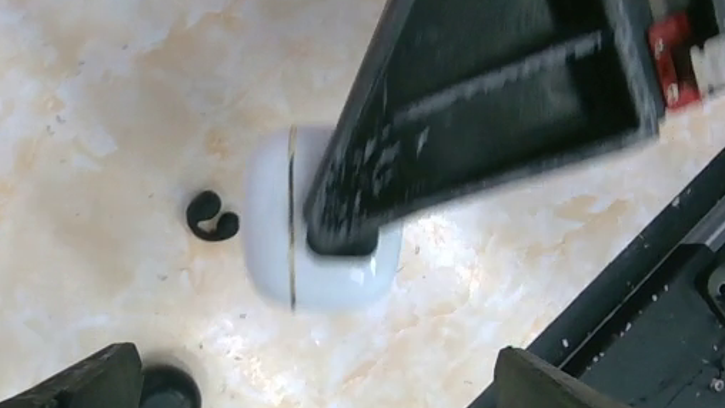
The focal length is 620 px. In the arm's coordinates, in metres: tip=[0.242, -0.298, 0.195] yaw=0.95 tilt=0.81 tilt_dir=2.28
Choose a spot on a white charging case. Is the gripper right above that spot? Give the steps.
White charging case: pixel (304, 280)
Spot straight below the gripper: (231, 293)
Offset right in the image ~ 0.003 m
Offset up in the image ~ 0.018 m
Image right, in the arm's axes = (cos(yaw), sin(yaw)) = (cos(0.95), sin(0.95)) = (0.582, 0.813)
Image up, in the arm's axes = (-sin(yaw), cos(yaw)) = (-0.813, 0.582)
Move = offset right * image right + offset up * image up = 0.003 * (0.582, 0.813) + 0.018 * (-0.813, 0.582) = (-0.013, 0.013) m
Target = tip + move = (0.242, -0.298) + (-0.013, 0.013) = (0.229, -0.285) m
Distance to move = sqrt((-0.013)**2 + 0.013**2) = 0.018 m
Lined up (within 0.02 m)? 0.018 < 0.02, so yes
